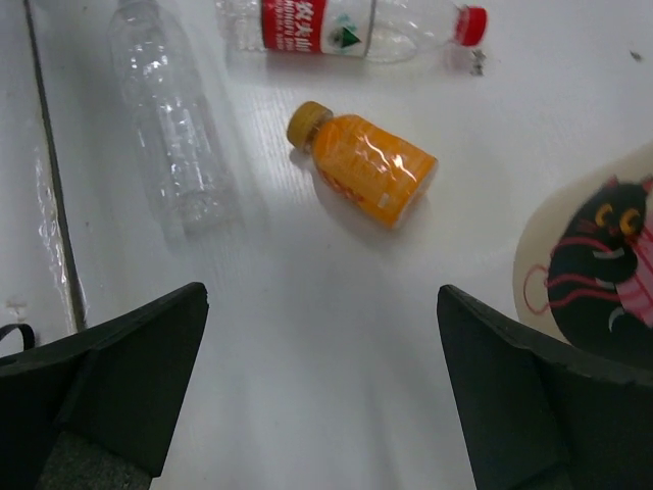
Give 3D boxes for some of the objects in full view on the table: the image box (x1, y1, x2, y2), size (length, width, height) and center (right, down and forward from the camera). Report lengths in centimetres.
- orange bottle: [287, 102, 438, 228]; [11.4, 5.4, 6.2]; [1.9, -6.3, 31.3] cm

